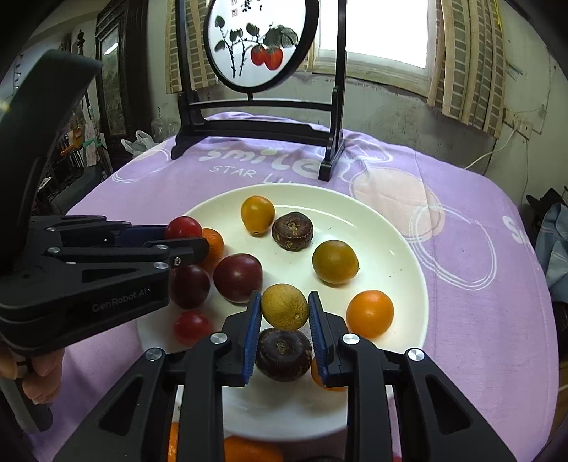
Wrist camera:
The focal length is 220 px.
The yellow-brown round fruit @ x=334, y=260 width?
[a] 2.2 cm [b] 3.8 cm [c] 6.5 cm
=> b
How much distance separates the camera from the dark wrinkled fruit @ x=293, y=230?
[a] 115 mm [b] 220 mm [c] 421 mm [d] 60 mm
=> b
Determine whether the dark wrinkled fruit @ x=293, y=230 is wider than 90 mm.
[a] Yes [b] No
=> b
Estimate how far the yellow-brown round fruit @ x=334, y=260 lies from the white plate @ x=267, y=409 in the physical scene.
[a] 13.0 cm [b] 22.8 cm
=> a
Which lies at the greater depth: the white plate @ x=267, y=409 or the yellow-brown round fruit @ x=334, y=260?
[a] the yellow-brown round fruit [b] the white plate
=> a
